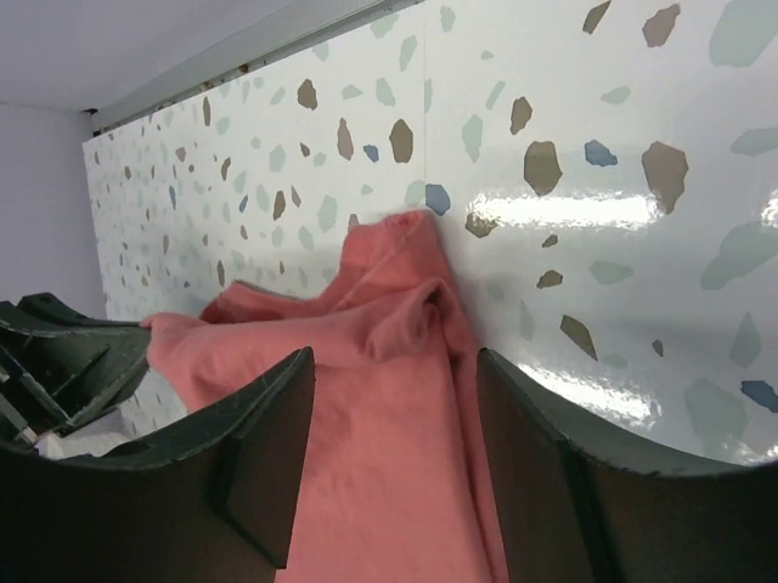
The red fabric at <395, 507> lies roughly 107 mm from the fingertips.
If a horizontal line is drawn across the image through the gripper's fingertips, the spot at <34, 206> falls above it.
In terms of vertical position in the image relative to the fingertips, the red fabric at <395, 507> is further down.
